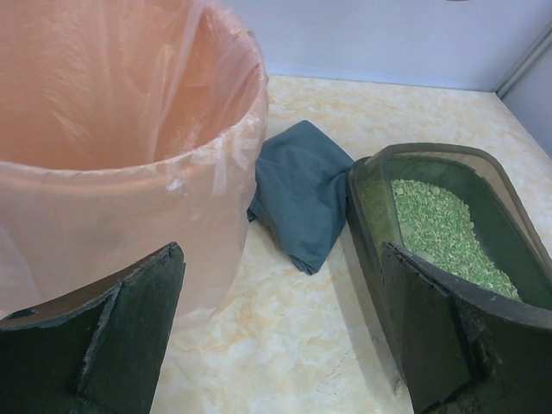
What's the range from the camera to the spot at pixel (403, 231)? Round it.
about 49 cm
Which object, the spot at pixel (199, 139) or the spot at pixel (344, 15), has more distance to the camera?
the spot at pixel (344, 15)
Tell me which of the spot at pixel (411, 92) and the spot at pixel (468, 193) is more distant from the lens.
the spot at pixel (411, 92)
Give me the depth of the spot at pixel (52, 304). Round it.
about 8 cm
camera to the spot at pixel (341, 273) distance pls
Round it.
about 46 cm
